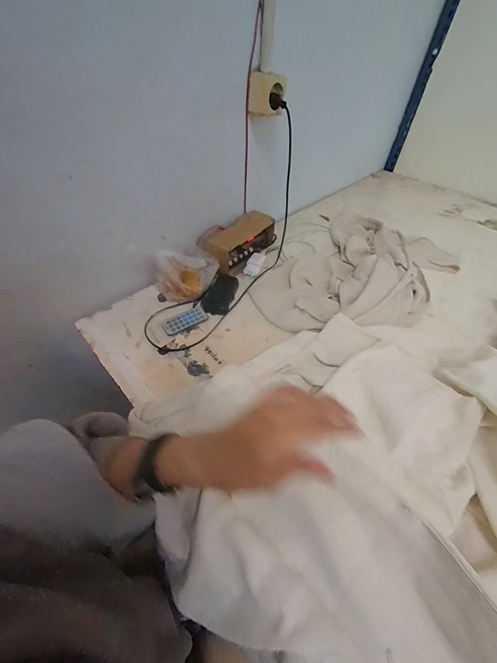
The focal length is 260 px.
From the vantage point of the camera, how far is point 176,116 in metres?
0.367

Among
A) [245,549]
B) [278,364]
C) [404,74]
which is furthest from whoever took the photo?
[404,74]

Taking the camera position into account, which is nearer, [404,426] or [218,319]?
[404,426]

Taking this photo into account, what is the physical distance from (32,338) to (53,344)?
34 mm

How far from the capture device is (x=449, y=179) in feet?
2.894

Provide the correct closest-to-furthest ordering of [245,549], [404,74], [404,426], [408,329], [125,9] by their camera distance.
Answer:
[125,9] → [245,549] → [404,426] → [408,329] → [404,74]

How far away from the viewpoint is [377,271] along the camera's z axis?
1.721 feet

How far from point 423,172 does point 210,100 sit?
86.9 centimetres

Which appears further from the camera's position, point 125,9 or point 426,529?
point 426,529

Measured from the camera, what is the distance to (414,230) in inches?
28.11

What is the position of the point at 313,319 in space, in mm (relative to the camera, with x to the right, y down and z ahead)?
(123, -23, 498)

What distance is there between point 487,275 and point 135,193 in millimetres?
760

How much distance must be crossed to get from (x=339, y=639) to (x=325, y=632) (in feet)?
0.043

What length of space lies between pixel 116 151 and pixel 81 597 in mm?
429

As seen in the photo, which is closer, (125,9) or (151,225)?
(125,9)

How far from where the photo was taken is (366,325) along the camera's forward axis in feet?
1.564

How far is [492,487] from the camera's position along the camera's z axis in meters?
0.314

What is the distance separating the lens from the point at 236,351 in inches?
18.48

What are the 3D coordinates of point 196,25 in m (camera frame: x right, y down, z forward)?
(-0.057, -0.332, 0.285)

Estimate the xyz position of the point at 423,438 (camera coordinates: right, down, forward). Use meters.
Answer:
(0.220, 0.134, 0.329)

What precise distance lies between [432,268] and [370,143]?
53.3 cm

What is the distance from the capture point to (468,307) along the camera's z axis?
55.2cm

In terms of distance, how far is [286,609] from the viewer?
0.259 m
